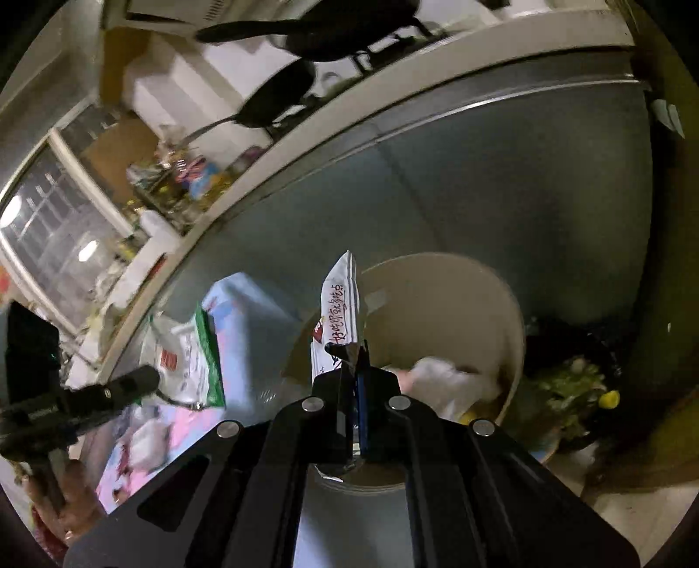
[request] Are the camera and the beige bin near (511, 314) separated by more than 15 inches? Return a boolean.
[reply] False
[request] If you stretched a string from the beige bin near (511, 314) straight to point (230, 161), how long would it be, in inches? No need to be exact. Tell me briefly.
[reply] Approximately 53 inches.
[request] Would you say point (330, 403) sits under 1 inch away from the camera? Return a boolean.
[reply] False
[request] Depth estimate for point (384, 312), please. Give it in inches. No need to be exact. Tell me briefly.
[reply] Estimated at 12 inches.
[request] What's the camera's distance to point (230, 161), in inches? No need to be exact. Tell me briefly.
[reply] The depth is 44 inches.
